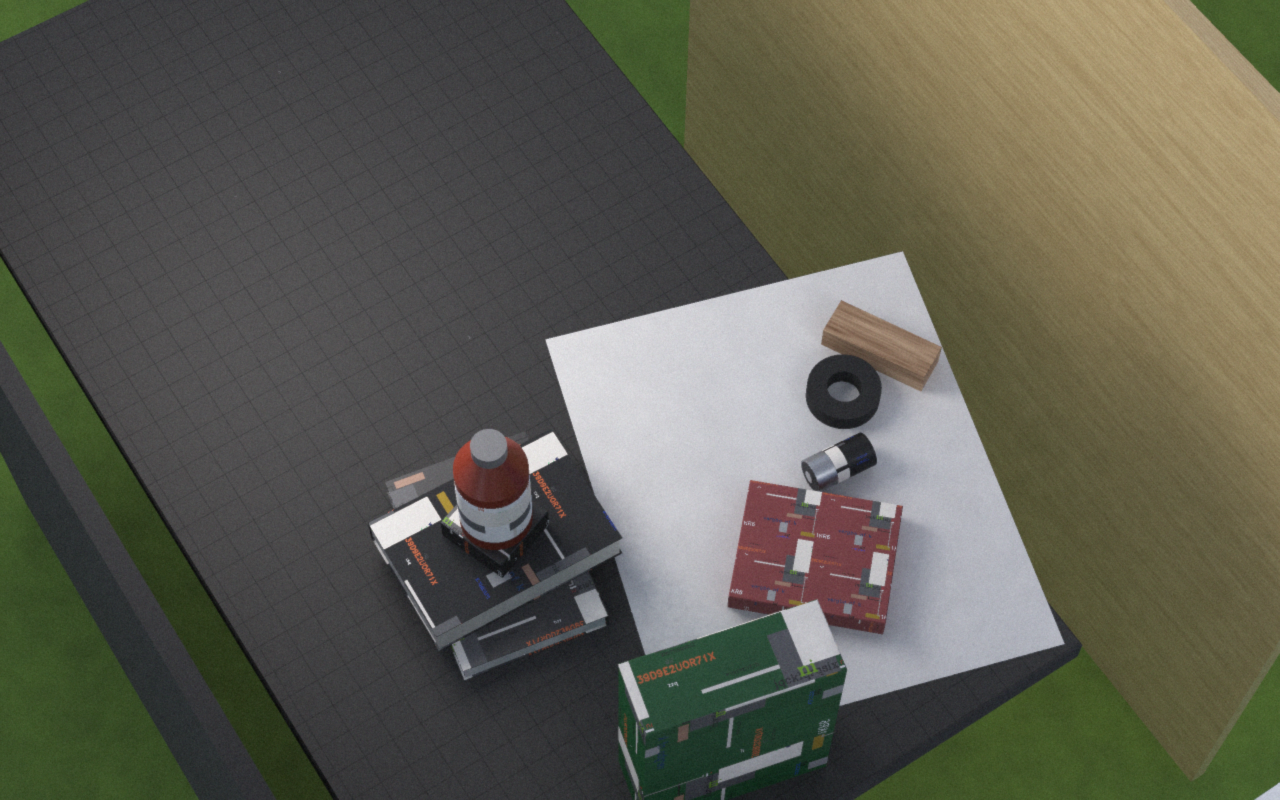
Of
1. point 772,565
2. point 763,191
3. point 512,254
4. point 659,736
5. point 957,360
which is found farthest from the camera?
point 763,191

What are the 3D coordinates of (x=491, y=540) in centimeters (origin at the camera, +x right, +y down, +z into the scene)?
(-12.6, 11.9, 196.7)

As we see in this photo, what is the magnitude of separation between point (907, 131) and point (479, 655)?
3.155 feet

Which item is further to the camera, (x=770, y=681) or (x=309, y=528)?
(x=309, y=528)

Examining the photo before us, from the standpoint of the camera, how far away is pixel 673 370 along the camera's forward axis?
2163 millimetres

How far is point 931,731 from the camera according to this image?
6.533ft

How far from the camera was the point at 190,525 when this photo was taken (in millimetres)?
2082

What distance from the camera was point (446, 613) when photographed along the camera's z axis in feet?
6.510

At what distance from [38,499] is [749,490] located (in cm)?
91.4

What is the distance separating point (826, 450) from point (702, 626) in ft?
0.649

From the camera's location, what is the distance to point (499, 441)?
1885 millimetres

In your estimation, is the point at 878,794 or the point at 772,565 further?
the point at 878,794

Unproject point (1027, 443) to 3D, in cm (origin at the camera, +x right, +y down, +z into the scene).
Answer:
(46.8, 5.3, 280.3)

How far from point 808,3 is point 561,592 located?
3.223 feet

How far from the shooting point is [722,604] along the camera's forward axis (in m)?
2.047

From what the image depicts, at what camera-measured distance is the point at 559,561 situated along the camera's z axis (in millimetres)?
2009

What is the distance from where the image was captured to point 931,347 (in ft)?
7.037
